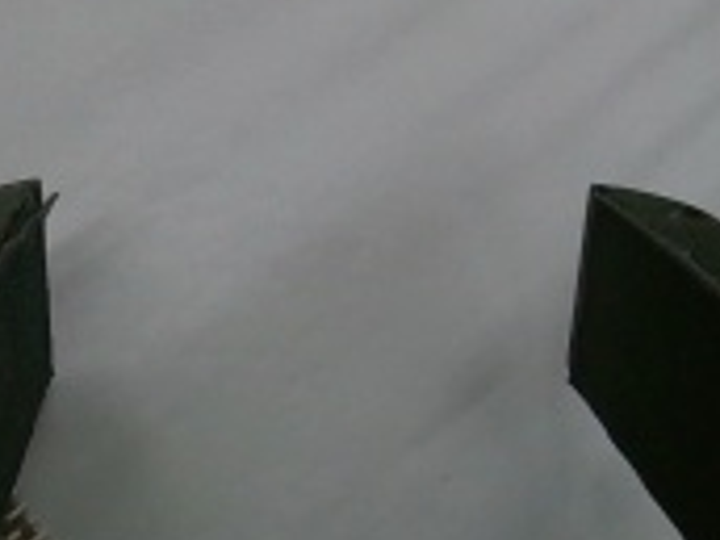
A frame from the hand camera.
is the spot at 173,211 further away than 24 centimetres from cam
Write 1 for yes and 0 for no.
0

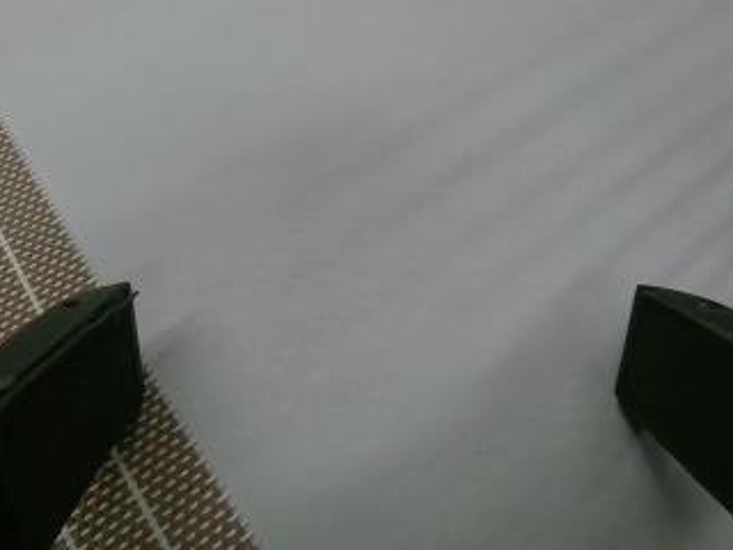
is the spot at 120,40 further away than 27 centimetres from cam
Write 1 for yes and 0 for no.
0

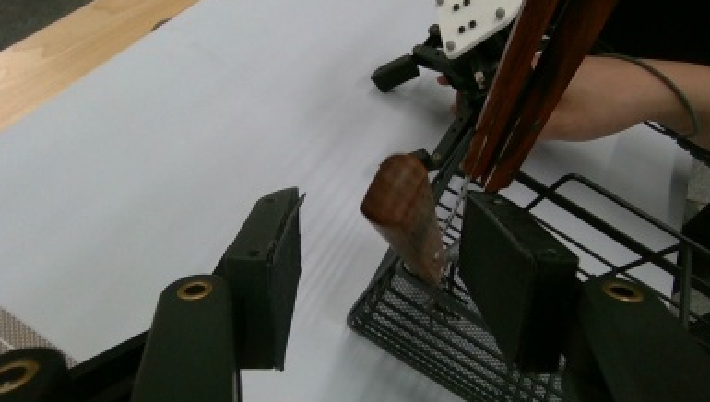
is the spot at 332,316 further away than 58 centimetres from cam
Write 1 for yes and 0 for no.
0

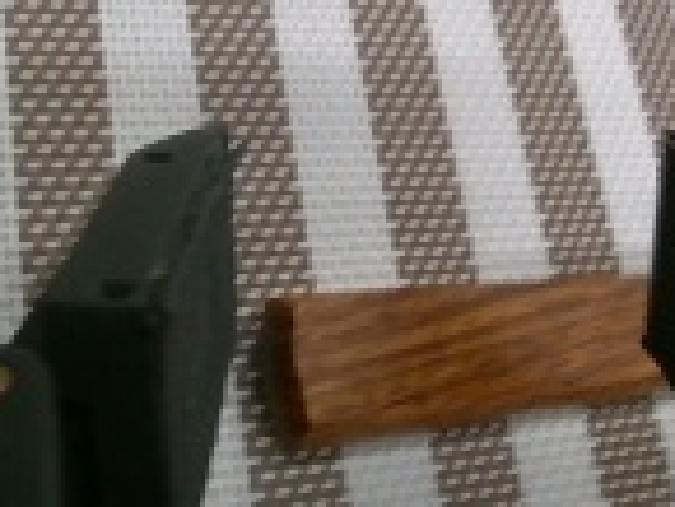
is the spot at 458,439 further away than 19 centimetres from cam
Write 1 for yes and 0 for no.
0

